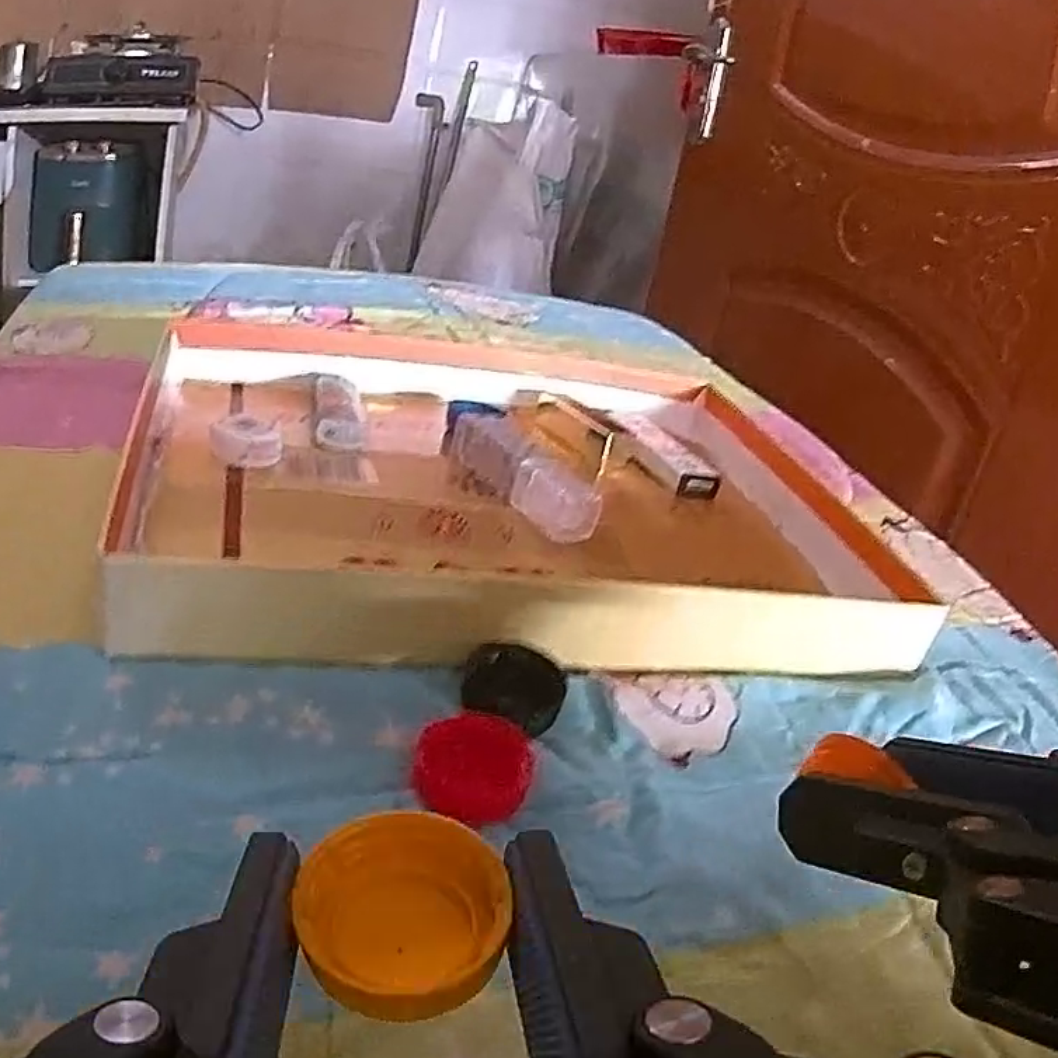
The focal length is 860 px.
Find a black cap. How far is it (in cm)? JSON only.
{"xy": [511, 682], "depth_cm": 24.3}
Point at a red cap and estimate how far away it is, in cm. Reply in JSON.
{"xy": [472, 758], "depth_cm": 22.0}
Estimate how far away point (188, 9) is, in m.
1.627
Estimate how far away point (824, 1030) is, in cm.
16.8
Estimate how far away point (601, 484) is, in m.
0.375
